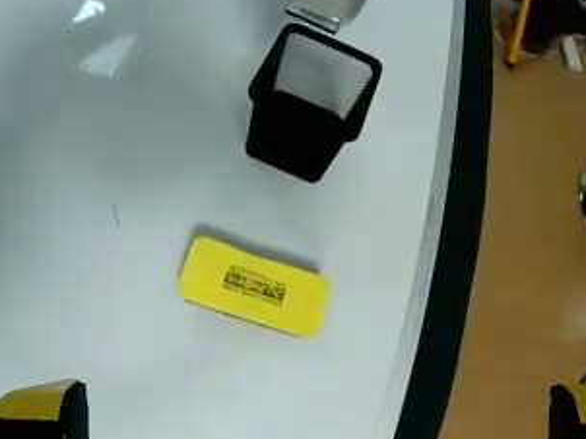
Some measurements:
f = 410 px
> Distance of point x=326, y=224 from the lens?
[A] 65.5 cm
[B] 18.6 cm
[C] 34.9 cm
C
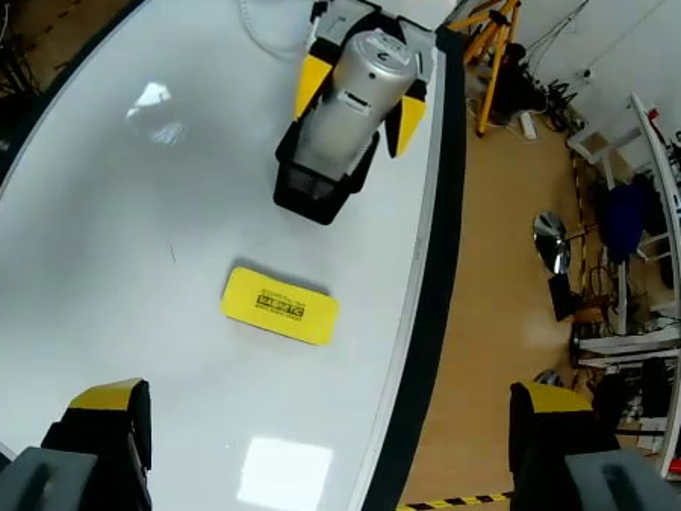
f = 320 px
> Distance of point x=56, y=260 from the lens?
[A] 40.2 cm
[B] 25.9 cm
B
